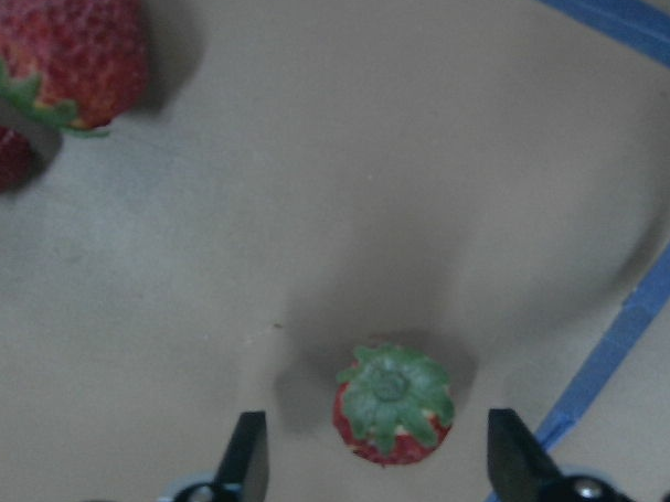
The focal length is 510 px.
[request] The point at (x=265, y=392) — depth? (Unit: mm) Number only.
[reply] 156
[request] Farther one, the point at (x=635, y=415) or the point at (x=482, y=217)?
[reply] point at (x=635, y=415)
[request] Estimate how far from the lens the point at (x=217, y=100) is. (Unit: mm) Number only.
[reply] 126
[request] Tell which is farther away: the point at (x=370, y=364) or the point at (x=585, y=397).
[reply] point at (x=585, y=397)
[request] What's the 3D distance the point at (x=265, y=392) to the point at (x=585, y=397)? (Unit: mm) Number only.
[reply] 97
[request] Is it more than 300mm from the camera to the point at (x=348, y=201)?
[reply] no
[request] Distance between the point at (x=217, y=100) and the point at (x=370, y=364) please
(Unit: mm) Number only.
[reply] 77
